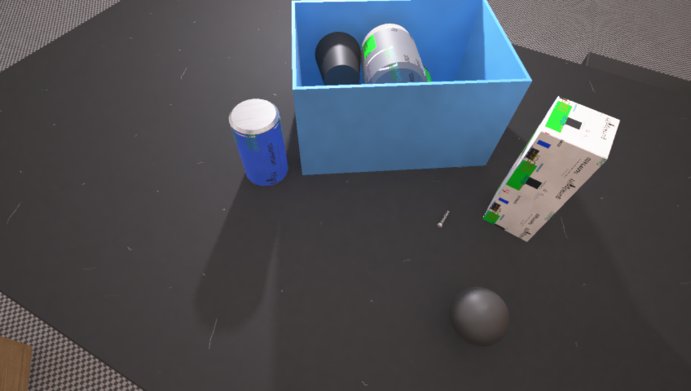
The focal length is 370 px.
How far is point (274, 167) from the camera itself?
53.2cm

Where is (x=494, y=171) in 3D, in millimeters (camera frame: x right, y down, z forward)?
(242, -39, 595)

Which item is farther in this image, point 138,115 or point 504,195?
point 138,115

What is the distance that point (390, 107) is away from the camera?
1.562ft

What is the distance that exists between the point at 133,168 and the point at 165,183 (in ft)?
0.211

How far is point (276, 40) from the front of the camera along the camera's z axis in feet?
2.551

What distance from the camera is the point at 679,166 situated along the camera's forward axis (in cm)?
61.2

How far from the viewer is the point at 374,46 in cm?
54.0

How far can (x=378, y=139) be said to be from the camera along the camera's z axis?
1.727 ft

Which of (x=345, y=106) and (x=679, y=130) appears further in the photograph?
(x=679, y=130)

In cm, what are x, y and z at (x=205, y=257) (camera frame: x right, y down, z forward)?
(-19.0, 8.4, 49.7)

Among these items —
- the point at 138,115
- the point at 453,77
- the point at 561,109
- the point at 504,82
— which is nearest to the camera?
the point at 561,109

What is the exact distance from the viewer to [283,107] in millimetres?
663

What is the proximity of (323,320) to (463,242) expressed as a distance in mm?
224

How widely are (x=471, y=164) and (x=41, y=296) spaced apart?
63.0 cm

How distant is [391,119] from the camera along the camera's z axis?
495 mm

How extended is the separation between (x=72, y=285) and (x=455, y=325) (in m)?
0.481
